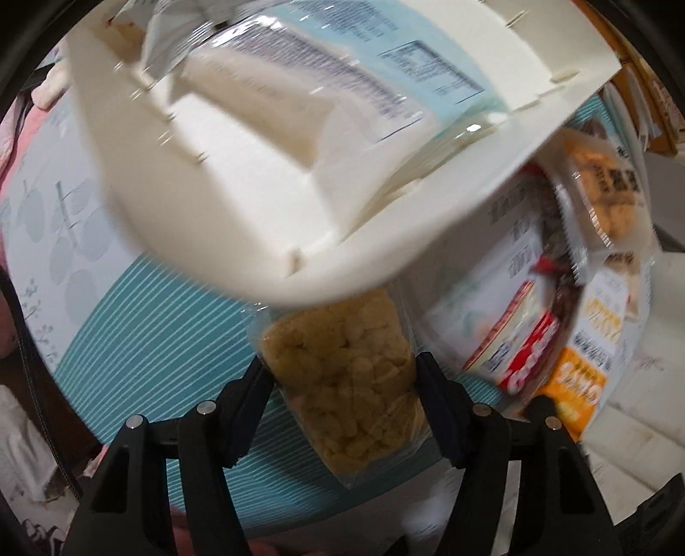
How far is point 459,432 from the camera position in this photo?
61 millimetres

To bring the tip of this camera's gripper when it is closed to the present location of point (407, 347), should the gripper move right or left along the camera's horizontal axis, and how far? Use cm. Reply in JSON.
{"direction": "right", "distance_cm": 2.7}

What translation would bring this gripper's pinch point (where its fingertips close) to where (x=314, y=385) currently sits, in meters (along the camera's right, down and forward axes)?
(-0.010, 0.001, -0.035)

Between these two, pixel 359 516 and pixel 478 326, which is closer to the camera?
pixel 478 326

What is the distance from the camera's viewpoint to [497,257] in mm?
132

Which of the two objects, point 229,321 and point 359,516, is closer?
point 229,321

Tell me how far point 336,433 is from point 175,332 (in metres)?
0.094

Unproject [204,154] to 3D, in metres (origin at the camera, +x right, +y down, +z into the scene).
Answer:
(-0.066, -0.066, 0.103)

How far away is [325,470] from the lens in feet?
0.476

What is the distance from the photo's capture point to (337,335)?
9.5 centimetres

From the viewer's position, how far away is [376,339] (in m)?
0.096

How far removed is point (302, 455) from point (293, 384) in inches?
3.19

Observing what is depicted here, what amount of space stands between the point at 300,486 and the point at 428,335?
5.33 inches

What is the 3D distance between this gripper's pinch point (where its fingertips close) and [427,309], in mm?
52

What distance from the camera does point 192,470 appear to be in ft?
0.144

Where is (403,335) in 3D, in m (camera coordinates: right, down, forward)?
(0.024, 0.018, 0.099)

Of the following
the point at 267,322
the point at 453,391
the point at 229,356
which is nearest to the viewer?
the point at 453,391

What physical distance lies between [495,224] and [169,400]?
215mm

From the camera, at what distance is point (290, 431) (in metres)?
0.136

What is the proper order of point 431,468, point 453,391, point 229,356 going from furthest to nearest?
1. point 431,468
2. point 229,356
3. point 453,391

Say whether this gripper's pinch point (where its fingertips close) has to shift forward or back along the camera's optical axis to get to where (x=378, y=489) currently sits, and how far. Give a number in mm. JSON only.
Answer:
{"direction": "forward", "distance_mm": 26}

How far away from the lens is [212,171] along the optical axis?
105 mm

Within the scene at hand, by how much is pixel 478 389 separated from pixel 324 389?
0.115 meters

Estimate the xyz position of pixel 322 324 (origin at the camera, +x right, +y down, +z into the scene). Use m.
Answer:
(-0.007, 0.012, 0.095)

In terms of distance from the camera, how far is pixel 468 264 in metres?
0.131

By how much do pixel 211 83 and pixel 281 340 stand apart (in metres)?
0.137

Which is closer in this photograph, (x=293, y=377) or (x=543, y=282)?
(x=293, y=377)
